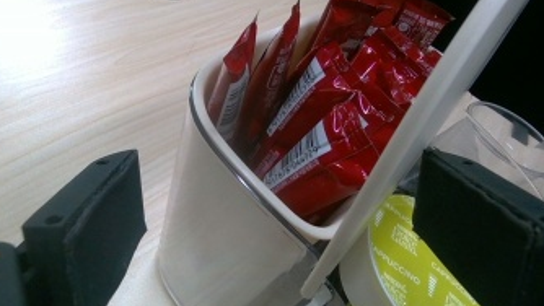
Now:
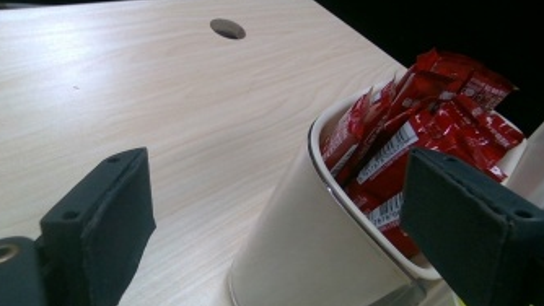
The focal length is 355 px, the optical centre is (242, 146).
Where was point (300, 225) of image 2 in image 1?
[196, 189]
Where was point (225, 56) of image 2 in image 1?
[163, 17]
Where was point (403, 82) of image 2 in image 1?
[324, 16]
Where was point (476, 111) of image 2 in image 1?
[406, 46]
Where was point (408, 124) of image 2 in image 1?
[315, 60]
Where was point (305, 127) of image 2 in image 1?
hidden
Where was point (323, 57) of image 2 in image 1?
[274, 14]
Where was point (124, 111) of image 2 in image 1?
[41, 83]
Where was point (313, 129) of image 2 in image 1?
[200, 73]
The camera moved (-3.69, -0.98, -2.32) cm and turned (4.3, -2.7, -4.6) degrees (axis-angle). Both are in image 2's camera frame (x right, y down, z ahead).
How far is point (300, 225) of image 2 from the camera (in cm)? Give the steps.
Same point in image 1: (196, 189)
Lens distortion: small
With the camera's turn undone = (196, 189) rotated by (-4.3, 2.7, 4.6) degrees = (208, 213)
Disparity in x = 208 − 300 = -92 px
Pixels from centre = 208 − 242 = -34 px
Depth = (focal length × move right − pixels from centre × move ahead) ÷ disparity = (355 × (-3.69) − (-34) × (-2.32)) ÷ (-92) = (-1309.95 − 78.88) ÷ (-92) = -1388.83 ÷ (-92) = 15.1 cm
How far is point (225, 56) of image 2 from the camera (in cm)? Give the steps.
Same point in image 1: (163, 17)
Lens distortion: small
With the camera's turn undone = (163, 17) rotated by (-4.3, 2.7, 4.6) degrees = (191, 42)
Disparity in x = 191 − 225 = -34 px
Pixels from centre = 191 − 242 = -51 px
Depth = (focal length × move right − pixels from centre × move ahead) ÷ disparity = (355 × (-3.69) − (-51) × (-2.32)) ÷ (-34) = (-1309.95 − 118.32) ÷ (-34) = -1428.27 ÷ (-34) = 42.0 cm
